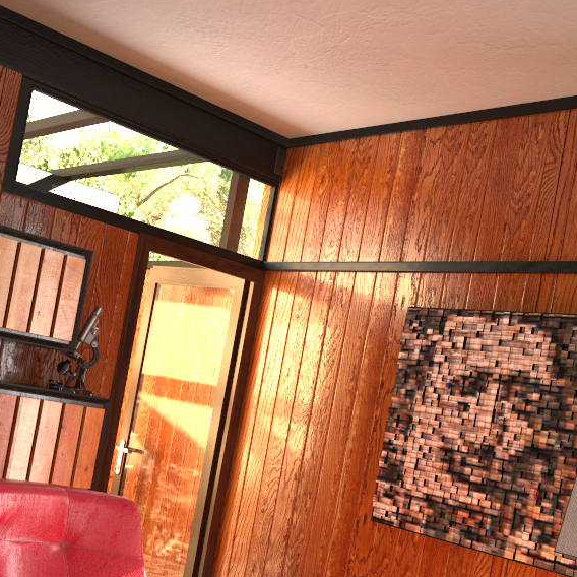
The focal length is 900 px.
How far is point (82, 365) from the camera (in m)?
3.44
